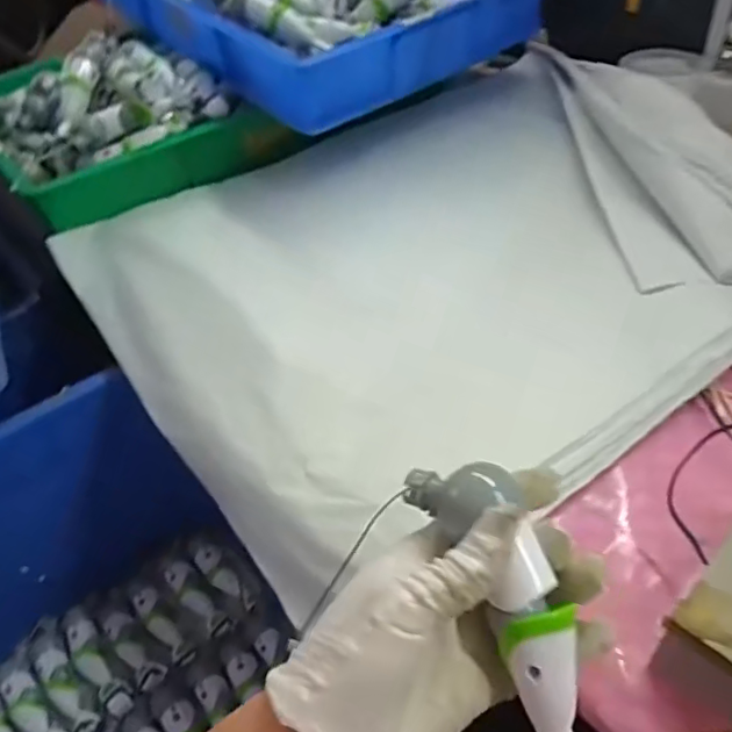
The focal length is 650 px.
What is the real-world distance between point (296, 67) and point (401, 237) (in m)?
0.192

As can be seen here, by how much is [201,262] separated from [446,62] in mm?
365

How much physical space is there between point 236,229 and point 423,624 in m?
0.543

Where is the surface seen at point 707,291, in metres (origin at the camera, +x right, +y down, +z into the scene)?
(0.267, -0.058, 0.511)

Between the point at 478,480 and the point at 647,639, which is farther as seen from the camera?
the point at 647,639

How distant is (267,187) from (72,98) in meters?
0.241

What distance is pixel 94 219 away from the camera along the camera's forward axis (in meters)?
0.740

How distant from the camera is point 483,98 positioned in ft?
2.633

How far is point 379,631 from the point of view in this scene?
0.232 meters

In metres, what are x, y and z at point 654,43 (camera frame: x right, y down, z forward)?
(0.334, -0.370, 0.769)

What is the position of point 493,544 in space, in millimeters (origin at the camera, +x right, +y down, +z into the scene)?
(48, 67, 240)

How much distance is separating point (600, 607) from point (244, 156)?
619 mm

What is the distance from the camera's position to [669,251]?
0.547 m

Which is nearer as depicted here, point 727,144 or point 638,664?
point 638,664

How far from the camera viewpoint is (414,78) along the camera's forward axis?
74.5 cm

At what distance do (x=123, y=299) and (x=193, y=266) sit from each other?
0.075m

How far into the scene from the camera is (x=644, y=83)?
659 millimetres

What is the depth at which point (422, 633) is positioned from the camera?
0.774 ft

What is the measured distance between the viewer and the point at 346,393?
0.513 meters

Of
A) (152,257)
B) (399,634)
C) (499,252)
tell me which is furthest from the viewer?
(152,257)

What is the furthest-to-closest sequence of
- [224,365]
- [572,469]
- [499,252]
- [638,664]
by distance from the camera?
[499,252] > [224,365] > [572,469] > [638,664]

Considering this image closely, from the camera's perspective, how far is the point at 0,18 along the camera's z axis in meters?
1.063

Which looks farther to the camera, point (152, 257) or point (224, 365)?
point (152, 257)
